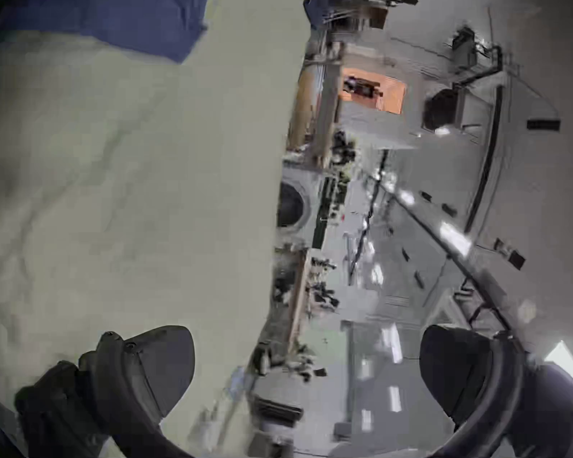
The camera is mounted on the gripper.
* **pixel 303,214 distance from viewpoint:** 150.4 cm
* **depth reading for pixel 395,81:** 439.7 cm
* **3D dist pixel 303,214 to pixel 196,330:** 117.9 cm
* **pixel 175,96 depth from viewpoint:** 21.1 cm
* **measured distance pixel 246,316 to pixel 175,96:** 87.0 cm
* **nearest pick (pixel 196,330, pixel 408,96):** pixel 196,330
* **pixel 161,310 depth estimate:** 29.9 cm
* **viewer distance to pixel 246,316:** 87.1 cm
